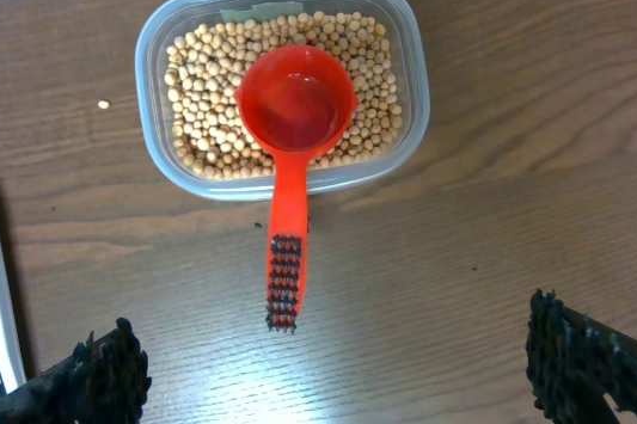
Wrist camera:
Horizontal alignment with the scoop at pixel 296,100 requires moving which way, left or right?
left
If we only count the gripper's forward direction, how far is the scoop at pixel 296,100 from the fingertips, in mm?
about 158 millimeters
